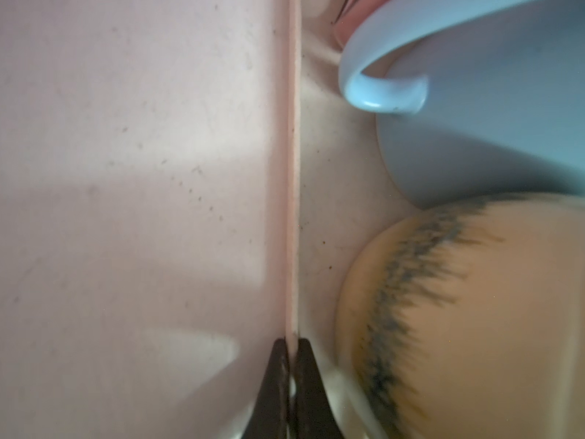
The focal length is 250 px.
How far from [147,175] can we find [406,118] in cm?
8.6

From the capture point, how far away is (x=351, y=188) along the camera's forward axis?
10.6 centimetres

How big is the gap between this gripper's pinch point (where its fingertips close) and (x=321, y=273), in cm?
3.3

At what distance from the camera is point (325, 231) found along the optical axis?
10.3 centimetres

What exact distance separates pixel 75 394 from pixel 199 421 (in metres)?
0.038

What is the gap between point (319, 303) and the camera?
0.334 ft

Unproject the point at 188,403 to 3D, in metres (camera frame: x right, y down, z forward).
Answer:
(-0.035, 0.058, 0.084)

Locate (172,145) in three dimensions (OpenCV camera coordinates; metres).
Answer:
(-0.039, -0.023, 0.079)

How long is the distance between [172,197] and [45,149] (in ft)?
0.113

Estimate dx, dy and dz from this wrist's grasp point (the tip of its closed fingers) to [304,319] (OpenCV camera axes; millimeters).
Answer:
(7, -12, 4)

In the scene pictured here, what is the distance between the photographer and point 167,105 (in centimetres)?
7.9

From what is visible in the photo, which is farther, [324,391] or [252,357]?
[252,357]

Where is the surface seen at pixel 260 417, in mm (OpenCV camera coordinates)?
(-8, 45, 61)

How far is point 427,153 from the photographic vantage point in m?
0.083

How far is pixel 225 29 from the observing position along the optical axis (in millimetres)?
86

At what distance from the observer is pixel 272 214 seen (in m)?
0.094

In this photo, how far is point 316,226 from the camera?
0.333 ft

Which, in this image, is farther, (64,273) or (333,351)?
(333,351)

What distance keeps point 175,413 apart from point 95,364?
0.030m

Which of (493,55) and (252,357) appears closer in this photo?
(493,55)

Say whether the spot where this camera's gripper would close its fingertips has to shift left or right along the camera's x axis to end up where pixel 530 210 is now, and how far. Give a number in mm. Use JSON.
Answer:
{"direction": "right", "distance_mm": 59}

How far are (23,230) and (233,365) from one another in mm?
74

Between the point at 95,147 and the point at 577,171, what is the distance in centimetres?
12.9

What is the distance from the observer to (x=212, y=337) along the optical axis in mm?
87
